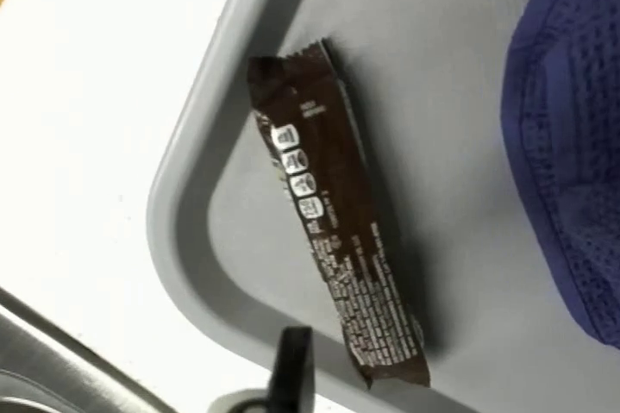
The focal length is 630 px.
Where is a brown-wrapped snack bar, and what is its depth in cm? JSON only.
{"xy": [299, 97], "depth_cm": 20.9}
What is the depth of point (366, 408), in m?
0.277
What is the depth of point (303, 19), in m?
0.220
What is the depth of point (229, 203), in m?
0.254
